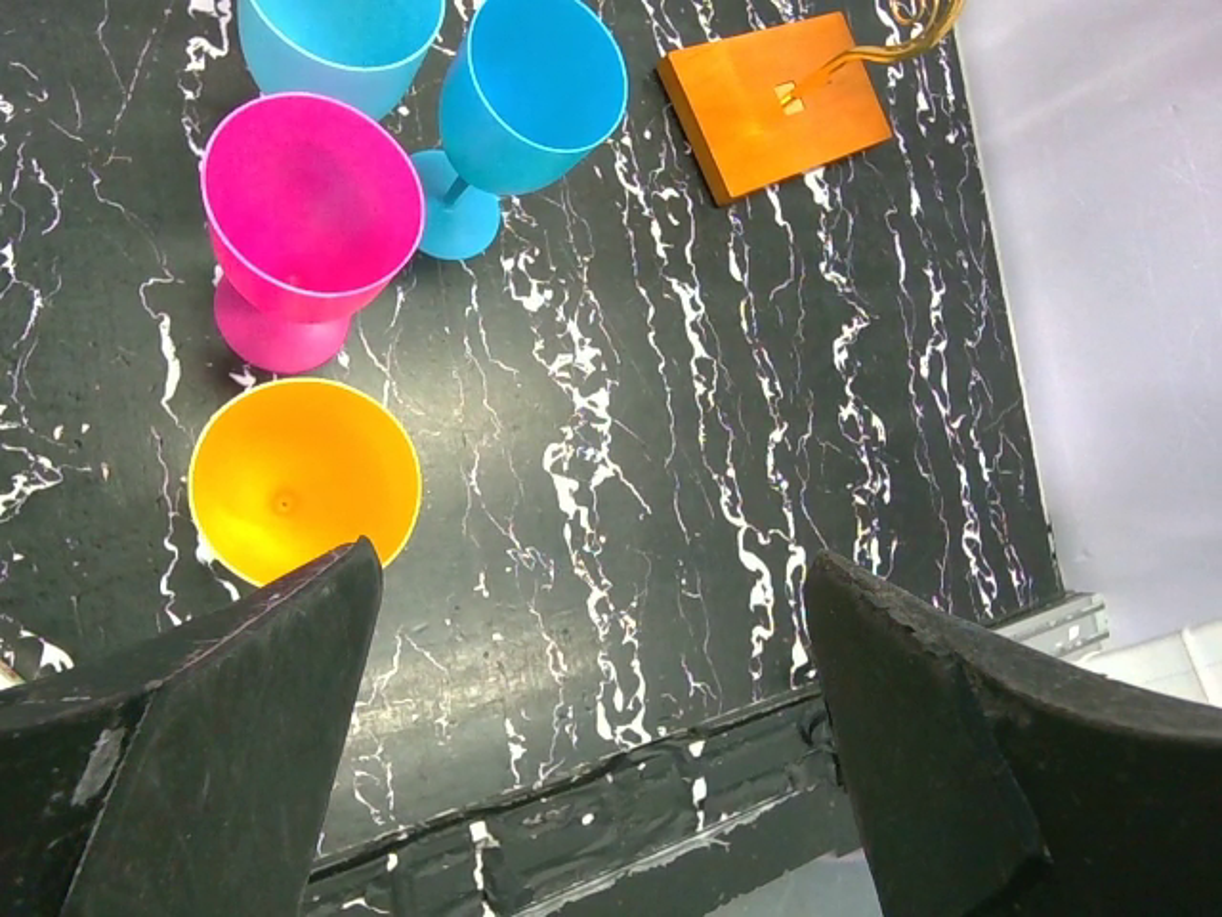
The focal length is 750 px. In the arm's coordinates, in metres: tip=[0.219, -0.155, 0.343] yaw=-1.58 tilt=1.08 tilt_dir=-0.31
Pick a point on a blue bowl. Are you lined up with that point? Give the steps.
Blue bowl: at (298, 58)
Spot straight below the gripper: (323, 560)
Gap right in the picture: about -0.045 m
Gap up in the picture: about 0.201 m
Picture right, in the arm's axes = (cos(yaw), sin(yaw)) = (cos(-1.58), sin(-1.58)) = (-0.009, -1.000)
Picture up, in the arm's axes = (-sin(yaw), cos(yaw)) = (1.000, -0.009)
Move = gap right * picture right + gap up * picture up = -0.045 * (-0.009, -1.000) + 0.201 * (1.000, -0.009) = (0.201, 0.043) m
Goal = tip + move = (0.219, -0.155) + (0.201, 0.043) = (0.420, -0.112) m
Distance to move = sqrt(0.201^2 + 0.043^2) = 0.206 m
Lined up (within 0.02 m)? 0.206 >= 0.02, so no
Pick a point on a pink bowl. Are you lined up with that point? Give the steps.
Pink bowl: at (312, 191)
Spot straight below the gripper: (323, 560)
Gap right in the picture: about -0.031 m
Gap up in the picture: about 0.171 m
Picture right, in the arm's axes = (cos(yaw), sin(yaw)) = (cos(-1.58), sin(-1.58)) = (-0.009, -1.000)
Picture up, in the arm's axes = (-sin(yaw), cos(yaw)) = (1.000, -0.009)
Move = gap right * picture right + gap up * picture up = -0.031 * (-0.009, -1.000) + 0.171 * (1.000, -0.009) = (0.171, 0.029) m
Goal = tip + move = (0.219, -0.155) + (0.171, 0.029) = (0.390, -0.126) m
Distance to move = sqrt(0.171^2 + 0.029^2) = 0.173 m
Lined up (within 0.02 m)? 0.173 >= 0.02, so no
